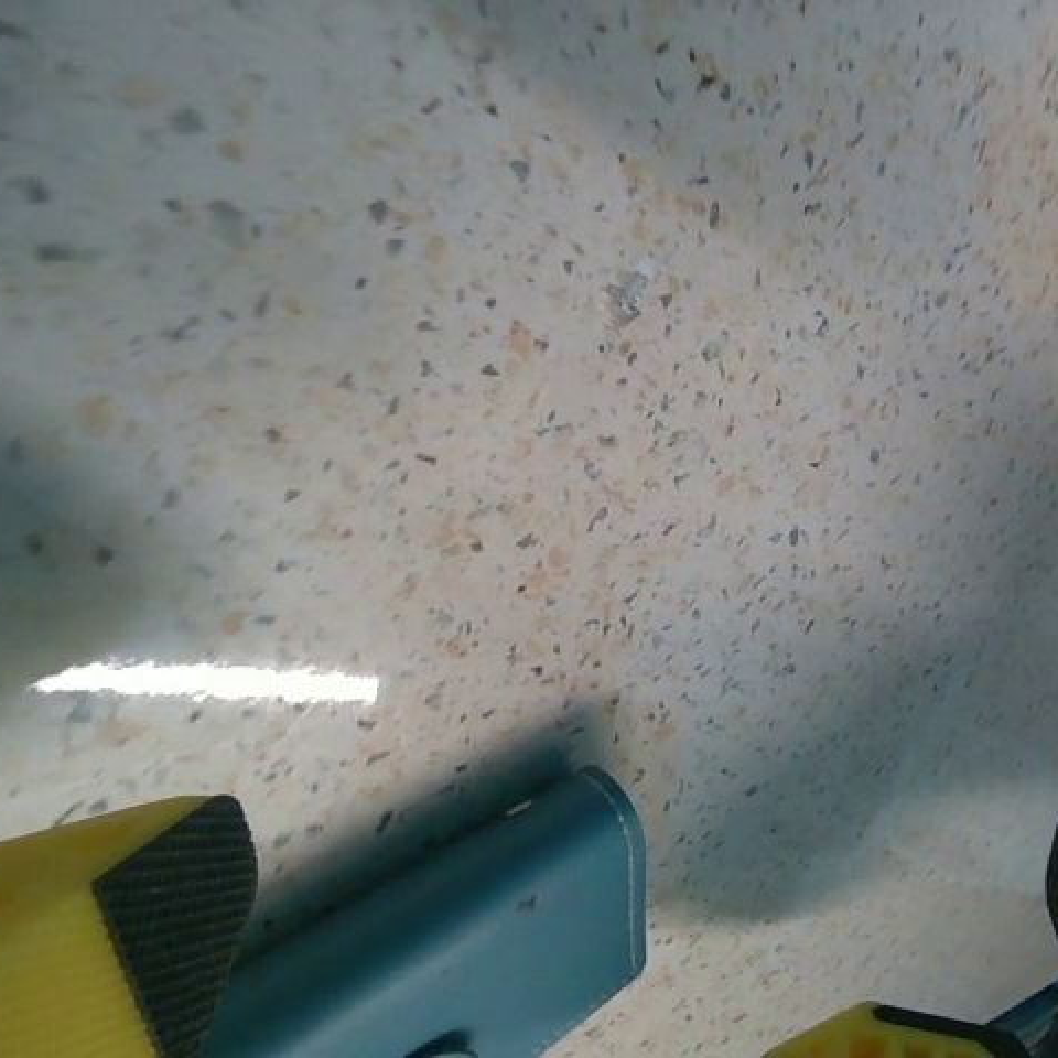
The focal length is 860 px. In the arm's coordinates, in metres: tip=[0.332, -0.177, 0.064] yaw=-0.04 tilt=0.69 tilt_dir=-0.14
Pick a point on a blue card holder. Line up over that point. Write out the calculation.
Blue card holder: pixel (492, 946)
Spot straight below the gripper: (419, 609)
Gap right in the picture ≈ -0.004 m
Gap up in the picture ≈ -0.059 m
Picture right, in the arm's axes = (cos(yaw), sin(yaw)) = (cos(-0.04), sin(-0.04)) = (0.999, -0.040)
Picture up, in the arm's axes = (-sin(yaw), cos(yaw)) = (0.040, 0.999)
Move = gap right × picture right + gap up × picture up = -0.004 × (0.999, -0.040) + (-0.059) × (0.040, 0.999) = (-0.006, -0.059) m
Target = tip + move = (0.332, -0.177) + (-0.006, -0.059) = (0.326, -0.236) m
Length of the move = √((-0.006)² + (-0.059)²) = 0.059 m
Lined up before moving (within 0.02 m)? 0.059 ≥ 0.02, so no
